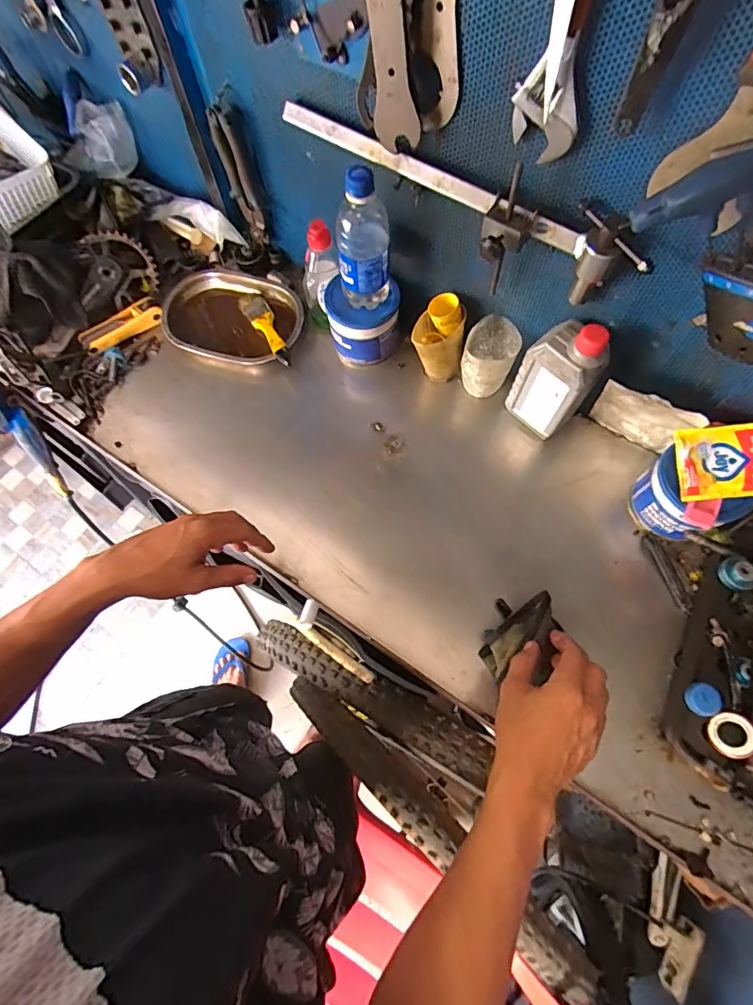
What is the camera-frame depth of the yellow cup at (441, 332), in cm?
67.1
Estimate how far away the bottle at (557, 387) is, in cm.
59.5
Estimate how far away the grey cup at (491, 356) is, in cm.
65.4
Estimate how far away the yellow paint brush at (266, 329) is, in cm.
72.2
